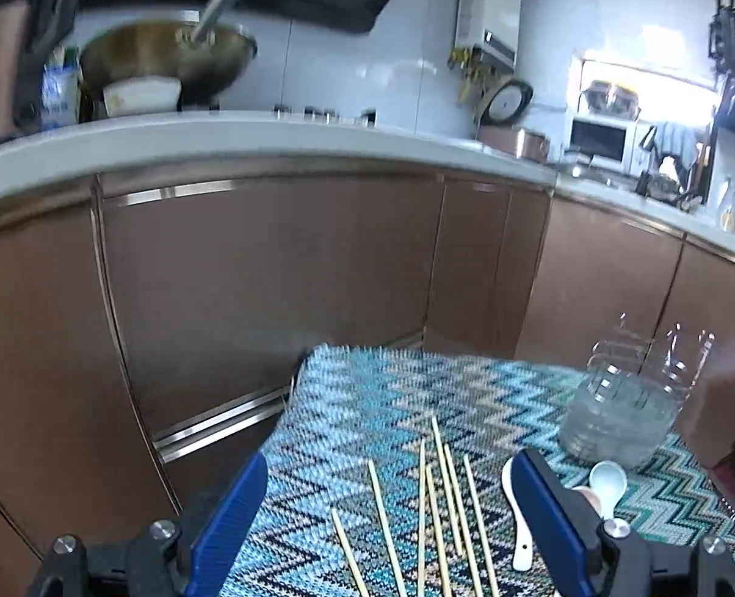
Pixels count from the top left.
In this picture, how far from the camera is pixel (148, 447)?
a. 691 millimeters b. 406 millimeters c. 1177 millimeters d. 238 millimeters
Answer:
b.
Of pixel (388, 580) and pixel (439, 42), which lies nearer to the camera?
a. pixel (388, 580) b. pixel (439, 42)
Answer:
a.
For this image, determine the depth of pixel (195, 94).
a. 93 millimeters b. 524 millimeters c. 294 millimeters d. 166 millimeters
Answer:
b.
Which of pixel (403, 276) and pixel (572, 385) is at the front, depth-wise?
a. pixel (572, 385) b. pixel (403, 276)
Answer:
a.
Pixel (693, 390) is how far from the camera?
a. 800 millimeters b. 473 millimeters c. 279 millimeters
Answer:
a.
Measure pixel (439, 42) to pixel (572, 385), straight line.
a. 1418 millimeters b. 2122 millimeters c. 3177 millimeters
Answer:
a.
